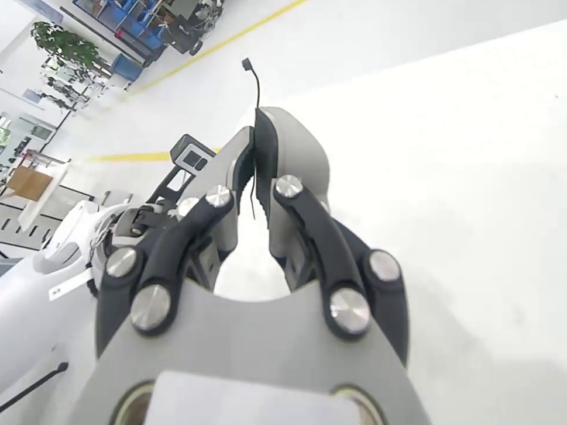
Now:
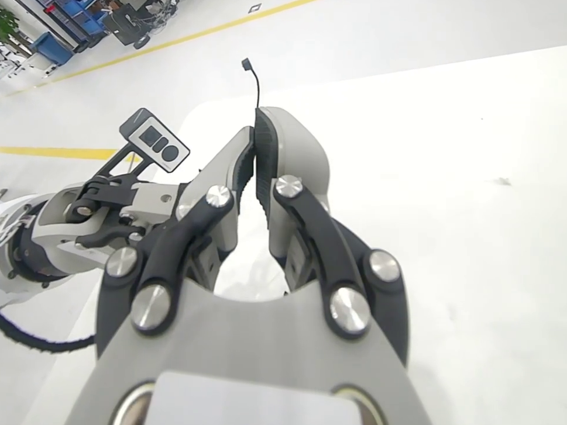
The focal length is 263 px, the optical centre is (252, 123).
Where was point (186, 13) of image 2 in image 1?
[231, 12]
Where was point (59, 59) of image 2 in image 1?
[132, 75]
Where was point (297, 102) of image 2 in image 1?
[340, 96]
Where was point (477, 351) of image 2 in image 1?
[546, 354]
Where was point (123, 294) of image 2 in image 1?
on the gripper
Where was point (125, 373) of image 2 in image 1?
on the gripper
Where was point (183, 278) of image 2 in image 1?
on the gripper
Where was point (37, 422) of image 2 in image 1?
hidden
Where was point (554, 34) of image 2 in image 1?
out of view
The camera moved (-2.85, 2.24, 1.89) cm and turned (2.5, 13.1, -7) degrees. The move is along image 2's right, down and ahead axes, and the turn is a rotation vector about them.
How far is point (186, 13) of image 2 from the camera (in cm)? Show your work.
Match in image 1: (231, 12)
Lens distortion: small
With the camera's turn undone = (231, 12) rotated by (-2.5, -13.1, 7) degrees = (183, 16)
Disparity in x = 183 - 186 = -3 px, too small to triangulate
Depth ≈ 337.4 cm
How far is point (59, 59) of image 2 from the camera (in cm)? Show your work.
Match in image 1: (132, 75)
Lens distortion: small
With the camera's turn undone = (132, 75) rotated by (-2.5, -13.1, 7) degrees = (59, 61)
Disparity in y = 61 - 59 = 2 px, too small to triangulate
Depth ≈ 475.4 cm
